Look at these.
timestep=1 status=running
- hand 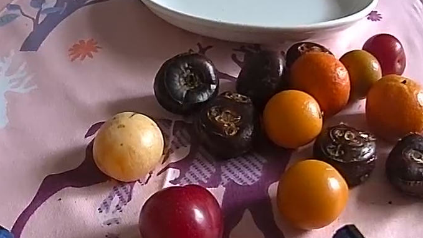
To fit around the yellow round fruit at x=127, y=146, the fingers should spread 1.7 in.
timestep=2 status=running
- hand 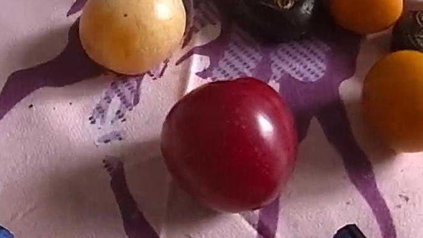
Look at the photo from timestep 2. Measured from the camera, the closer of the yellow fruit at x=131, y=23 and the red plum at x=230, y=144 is the red plum.
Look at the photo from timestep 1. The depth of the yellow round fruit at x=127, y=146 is 8.5 in.
